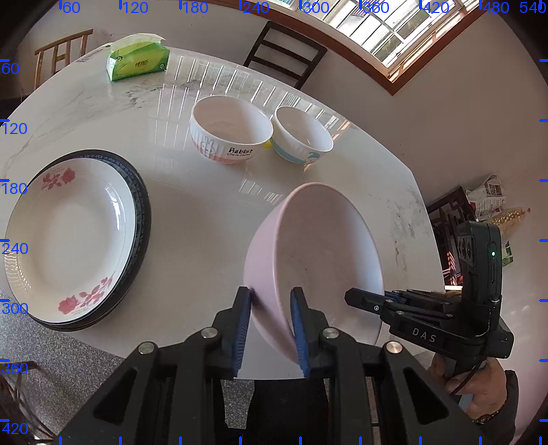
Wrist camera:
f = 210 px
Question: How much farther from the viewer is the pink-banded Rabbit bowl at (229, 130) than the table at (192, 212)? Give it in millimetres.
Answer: The pink-banded Rabbit bowl at (229, 130) is 63 mm farther back.

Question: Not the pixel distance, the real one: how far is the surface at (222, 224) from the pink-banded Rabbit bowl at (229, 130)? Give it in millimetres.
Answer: Around 161 mm, point to point.

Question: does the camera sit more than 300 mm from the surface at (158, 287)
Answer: No

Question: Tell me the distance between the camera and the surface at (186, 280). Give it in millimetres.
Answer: About 201 mm.

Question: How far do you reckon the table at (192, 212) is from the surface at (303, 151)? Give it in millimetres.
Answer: Best guess: 184 mm.

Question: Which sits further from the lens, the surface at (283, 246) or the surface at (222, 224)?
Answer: The surface at (222, 224) lies farther out.

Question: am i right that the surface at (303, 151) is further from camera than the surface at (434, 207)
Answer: No

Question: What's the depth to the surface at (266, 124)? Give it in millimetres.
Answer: That's 272 mm.

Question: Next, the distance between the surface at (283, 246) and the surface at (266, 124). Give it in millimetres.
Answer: Just about 195 mm.

